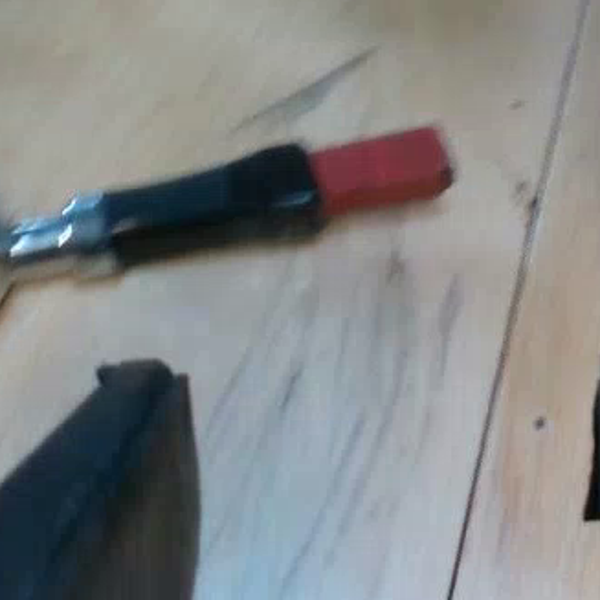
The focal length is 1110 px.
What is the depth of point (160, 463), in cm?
10.5
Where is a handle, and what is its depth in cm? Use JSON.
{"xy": [265, 195], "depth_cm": 37.1}
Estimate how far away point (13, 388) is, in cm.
35.4
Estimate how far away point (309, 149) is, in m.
0.41
